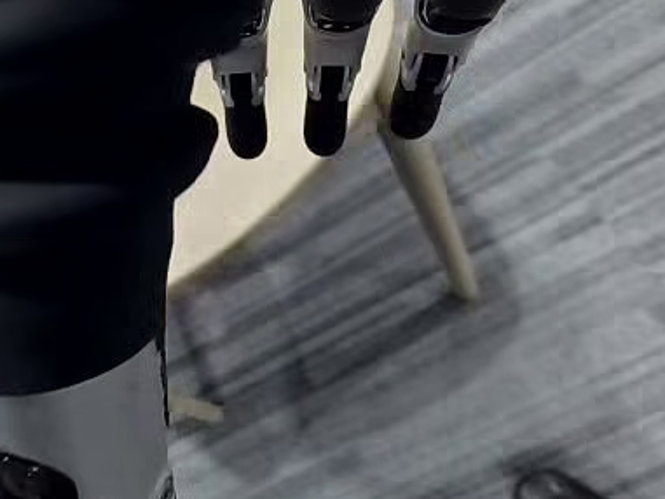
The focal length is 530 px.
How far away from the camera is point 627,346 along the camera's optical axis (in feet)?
1.918

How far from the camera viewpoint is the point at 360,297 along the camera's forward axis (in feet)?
2.258

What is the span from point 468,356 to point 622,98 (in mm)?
361

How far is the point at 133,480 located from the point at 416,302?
617mm

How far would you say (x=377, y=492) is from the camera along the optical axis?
597 millimetres

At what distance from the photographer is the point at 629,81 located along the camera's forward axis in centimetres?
68.9

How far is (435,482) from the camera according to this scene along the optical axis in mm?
585

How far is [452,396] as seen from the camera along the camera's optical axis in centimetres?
61.2

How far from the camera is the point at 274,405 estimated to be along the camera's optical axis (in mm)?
670

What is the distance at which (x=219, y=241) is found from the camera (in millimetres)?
282

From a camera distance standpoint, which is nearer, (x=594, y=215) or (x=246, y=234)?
(x=246, y=234)

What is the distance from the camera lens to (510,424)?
0.587 m

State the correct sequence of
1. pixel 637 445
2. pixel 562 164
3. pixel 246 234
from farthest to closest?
pixel 562 164 → pixel 637 445 → pixel 246 234

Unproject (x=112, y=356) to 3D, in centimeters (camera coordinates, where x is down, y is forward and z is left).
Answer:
(1.1, 5.1, 2.2)

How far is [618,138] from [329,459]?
507mm

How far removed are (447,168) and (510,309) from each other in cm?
20.4

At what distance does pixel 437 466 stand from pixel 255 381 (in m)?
0.246

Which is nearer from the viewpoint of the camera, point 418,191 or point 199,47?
point 199,47

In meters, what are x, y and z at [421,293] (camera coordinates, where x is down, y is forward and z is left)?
(0.054, 0.666, -0.107)

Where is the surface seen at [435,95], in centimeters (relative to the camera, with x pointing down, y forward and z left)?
(-4.2, 15.1, -2.8)

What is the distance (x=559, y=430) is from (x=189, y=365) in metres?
0.465

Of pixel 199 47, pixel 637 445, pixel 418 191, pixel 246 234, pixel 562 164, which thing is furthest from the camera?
pixel 562 164

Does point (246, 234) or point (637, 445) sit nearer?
point (246, 234)
